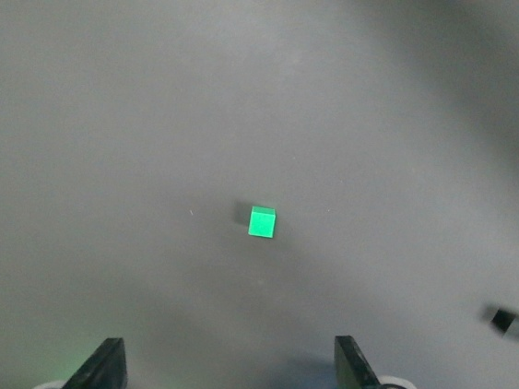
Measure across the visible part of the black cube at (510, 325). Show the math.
Physical span ≈ 4.3 cm
Opposite edges: (505, 336), (517, 312)
Span in pixels = √((517 − 505)² + (336 − 312)²) = 27 px
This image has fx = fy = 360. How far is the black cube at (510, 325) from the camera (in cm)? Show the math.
Distance = focal length × physical span / span in pixels = 360 × 4.3 / 27 = 57.3 cm
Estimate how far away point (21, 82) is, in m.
0.51
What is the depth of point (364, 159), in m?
0.53
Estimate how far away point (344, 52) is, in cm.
48.6
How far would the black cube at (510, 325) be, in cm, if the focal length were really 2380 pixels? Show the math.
Distance = focal length × physical span / span in pixels = 2380 × 4.3 / 27 = 379.0 cm
